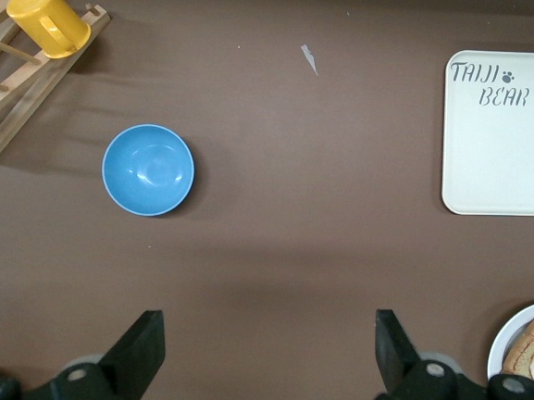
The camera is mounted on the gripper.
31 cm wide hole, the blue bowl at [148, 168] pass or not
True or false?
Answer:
true
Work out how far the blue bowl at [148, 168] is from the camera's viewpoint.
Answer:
55.7 cm
